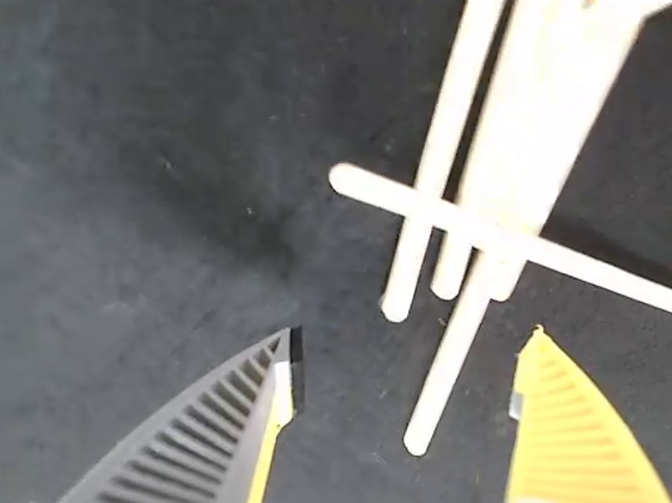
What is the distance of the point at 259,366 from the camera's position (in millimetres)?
110

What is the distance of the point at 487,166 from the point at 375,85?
32 millimetres

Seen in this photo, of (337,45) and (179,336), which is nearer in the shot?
(337,45)

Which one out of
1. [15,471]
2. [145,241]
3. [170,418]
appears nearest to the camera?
[170,418]

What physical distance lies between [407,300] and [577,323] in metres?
0.050

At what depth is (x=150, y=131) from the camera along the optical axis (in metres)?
0.107

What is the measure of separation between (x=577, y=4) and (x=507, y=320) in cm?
7.4

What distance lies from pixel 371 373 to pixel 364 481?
0.042 meters

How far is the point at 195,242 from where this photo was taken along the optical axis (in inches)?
4.74

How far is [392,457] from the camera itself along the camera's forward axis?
0.543 ft

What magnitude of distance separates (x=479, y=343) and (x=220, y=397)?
76mm

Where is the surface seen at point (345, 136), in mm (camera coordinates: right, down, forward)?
(2, -23, 115)

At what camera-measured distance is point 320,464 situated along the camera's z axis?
0.161 meters

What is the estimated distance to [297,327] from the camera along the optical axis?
124 millimetres

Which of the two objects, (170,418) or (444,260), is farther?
(444,260)

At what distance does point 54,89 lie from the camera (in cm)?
10.1

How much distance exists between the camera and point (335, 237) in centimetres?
12.5

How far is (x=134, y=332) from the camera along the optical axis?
0.422 ft

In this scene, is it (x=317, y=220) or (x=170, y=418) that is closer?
(x=170, y=418)

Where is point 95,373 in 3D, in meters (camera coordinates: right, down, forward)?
(-0.056, 0.029, 0.132)

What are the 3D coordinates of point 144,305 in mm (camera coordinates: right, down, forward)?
(-43, 12, 126)

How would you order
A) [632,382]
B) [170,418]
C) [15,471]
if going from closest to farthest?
[170,418], [15,471], [632,382]

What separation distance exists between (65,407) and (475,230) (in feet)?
0.345
